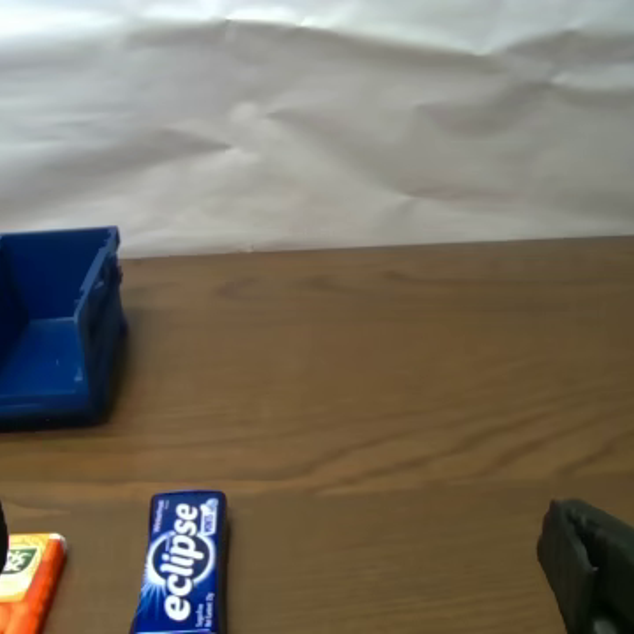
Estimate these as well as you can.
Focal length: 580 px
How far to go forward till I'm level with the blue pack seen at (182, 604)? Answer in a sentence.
The forward distance from the fingertips along the approach axis to the blue pack seen at (182, 604) is 0.082 metres.
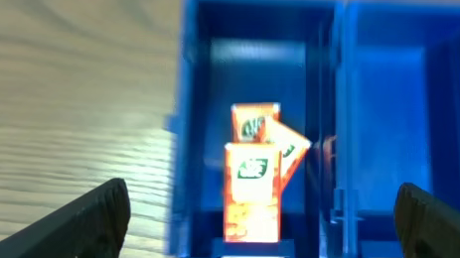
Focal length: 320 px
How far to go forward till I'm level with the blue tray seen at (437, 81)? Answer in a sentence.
The forward distance from the fingertips along the approach axis to the blue tray seen at (437, 81) is 0.164 metres.
